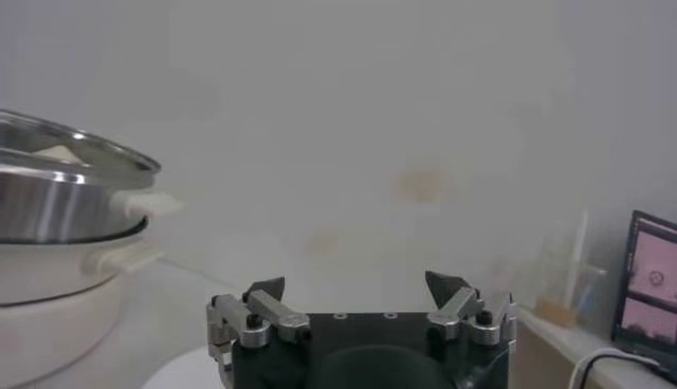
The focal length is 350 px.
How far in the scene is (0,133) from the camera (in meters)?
0.464

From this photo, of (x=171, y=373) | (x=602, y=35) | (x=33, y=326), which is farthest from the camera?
(x=602, y=35)

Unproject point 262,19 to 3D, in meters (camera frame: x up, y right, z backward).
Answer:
(0.344, -0.149, -0.658)

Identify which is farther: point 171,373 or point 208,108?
point 208,108

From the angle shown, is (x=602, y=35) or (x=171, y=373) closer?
(x=171, y=373)

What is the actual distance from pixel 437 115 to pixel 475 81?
96mm

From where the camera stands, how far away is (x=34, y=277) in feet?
0.977

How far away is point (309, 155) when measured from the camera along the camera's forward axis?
684 mm

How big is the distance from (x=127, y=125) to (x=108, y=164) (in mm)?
247

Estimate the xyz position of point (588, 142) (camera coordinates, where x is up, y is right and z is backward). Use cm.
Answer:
(11.6, 48.9, -68.2)

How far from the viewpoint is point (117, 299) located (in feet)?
1.370

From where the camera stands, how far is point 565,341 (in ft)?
1.777

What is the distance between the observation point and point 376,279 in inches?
28.10

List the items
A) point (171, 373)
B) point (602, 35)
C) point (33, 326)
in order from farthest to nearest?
point (602, 35) > point (171, 373) > point (33, 326)

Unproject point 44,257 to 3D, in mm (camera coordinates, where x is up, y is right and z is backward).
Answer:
(-49, -255, -296)

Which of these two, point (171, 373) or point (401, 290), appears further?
point (401, 290)

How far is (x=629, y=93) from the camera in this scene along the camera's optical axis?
0.673 m

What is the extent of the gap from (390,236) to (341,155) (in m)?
0.189

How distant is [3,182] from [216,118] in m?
0.453

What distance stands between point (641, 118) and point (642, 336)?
0.413 meters

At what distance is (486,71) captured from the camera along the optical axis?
0.662 m

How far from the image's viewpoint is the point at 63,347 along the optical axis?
345 mm

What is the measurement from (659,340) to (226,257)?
0.824 m
